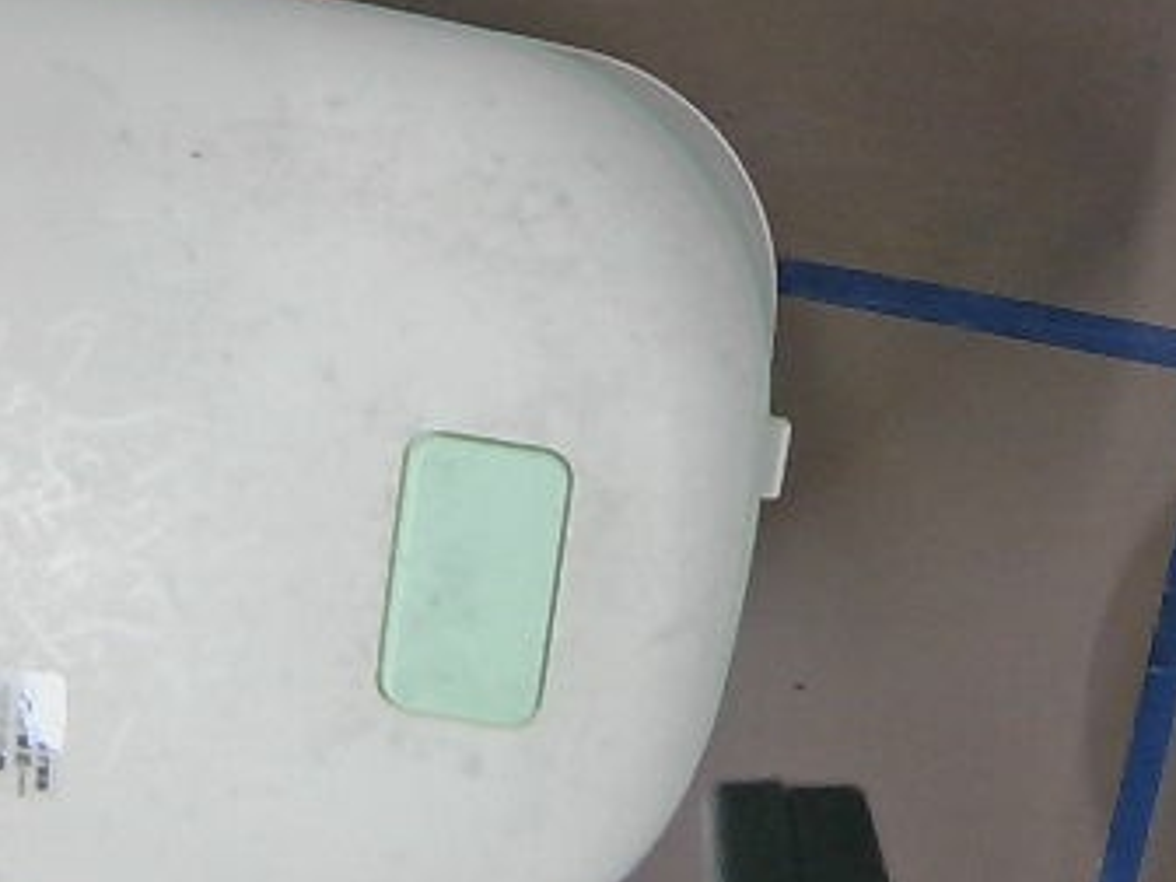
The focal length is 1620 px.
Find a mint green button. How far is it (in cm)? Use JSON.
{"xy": [484, 505], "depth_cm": 24.6}
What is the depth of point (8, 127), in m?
0.248
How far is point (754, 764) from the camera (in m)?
0.441
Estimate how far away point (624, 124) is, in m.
0.253
